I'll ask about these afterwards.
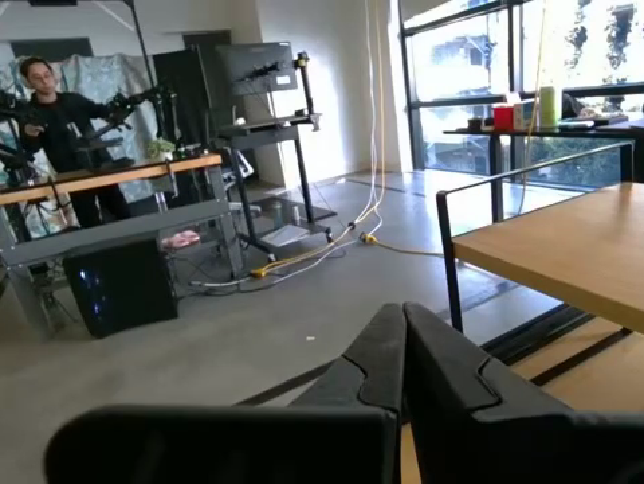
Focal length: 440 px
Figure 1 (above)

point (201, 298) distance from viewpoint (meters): 2.80
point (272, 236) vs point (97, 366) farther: point (272, 236)
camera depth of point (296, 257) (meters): 3.03
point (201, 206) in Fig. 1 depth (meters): 2.80
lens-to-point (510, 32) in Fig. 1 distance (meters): 3.50
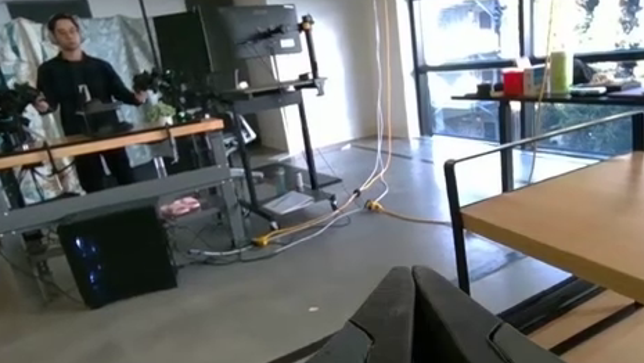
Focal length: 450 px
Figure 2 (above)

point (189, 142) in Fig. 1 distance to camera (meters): 2.99
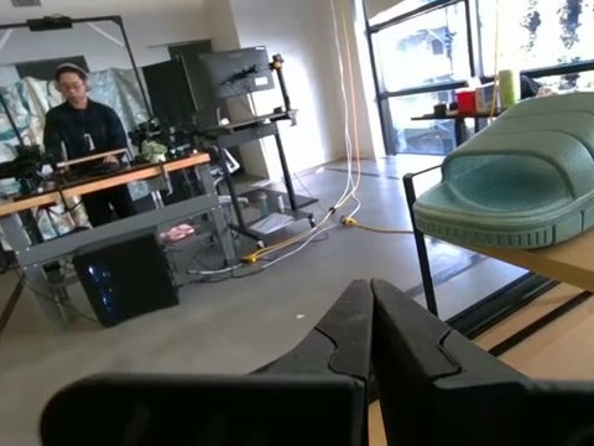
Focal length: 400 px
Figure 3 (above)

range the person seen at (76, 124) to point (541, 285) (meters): 2.88
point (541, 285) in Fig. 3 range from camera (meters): 0.43
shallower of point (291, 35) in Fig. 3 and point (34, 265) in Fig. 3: point (34, 265) in Fig. 3
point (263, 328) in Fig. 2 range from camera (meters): 1.97
